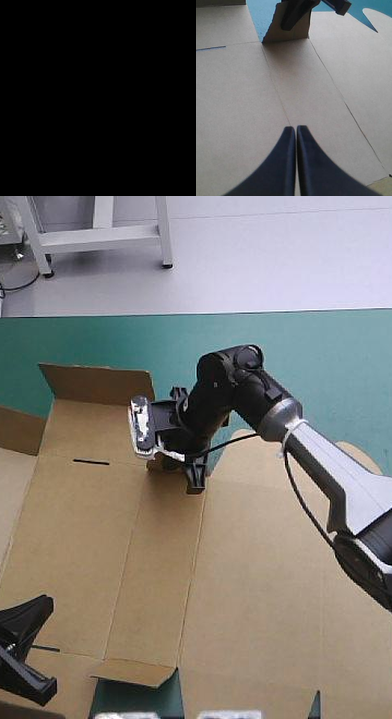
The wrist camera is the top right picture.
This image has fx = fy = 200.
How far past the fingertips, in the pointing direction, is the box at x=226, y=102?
Estimated 7.7 in.

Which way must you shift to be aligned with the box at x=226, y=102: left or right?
Left.

